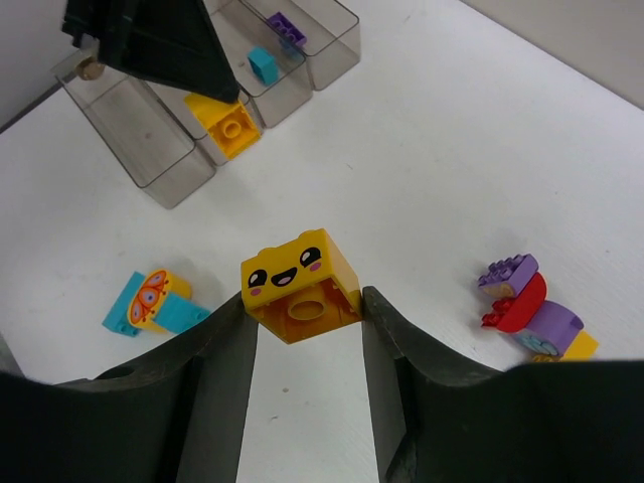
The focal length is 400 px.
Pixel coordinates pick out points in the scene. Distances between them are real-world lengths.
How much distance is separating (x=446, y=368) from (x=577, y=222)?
0.411 m

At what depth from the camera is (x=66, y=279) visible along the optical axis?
0.464 m

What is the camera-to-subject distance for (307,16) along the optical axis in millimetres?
541

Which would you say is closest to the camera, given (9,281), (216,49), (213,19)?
(216,49)

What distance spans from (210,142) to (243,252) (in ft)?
0.416

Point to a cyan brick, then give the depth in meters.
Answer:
[264, 65], 0.483 meters

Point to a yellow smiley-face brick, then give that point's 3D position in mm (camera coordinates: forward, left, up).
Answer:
(300,287), at (120, 7, -13)

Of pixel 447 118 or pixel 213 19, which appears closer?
pixel 447 118

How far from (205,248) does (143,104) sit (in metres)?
0.236

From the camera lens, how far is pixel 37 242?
0.486 m

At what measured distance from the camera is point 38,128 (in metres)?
0.545

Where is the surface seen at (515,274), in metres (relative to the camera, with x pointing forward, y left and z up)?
(0.327, -0.158, -0.025)

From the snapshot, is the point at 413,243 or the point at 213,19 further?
the point at 213,19

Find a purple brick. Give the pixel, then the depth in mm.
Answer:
(287, 30), 509 mm

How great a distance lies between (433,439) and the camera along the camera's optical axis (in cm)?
5.8

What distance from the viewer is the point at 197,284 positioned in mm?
440

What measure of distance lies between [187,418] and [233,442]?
42 mm

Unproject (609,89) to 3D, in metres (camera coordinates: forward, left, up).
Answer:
(0.446, -0.324, 0.177)

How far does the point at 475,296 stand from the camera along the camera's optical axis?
1.299 ft

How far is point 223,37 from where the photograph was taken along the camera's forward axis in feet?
1.810
